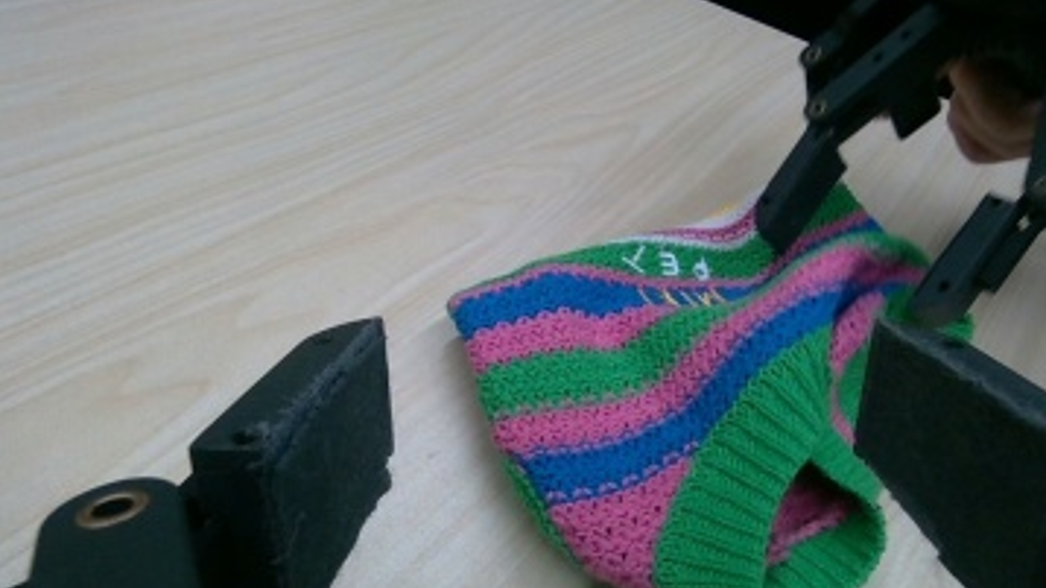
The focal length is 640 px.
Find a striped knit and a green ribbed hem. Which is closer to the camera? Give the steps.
Striped knit: at (667, 346), depth ≈ 18.5 cm
Green ribbed hem: at (772, 437), depth ≈ 15.3 cm
Compare the depths: 15.3 < 18.5
Answer: green ribbed hem
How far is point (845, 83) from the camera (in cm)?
21.0
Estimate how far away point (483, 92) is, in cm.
33.5
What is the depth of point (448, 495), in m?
0.176
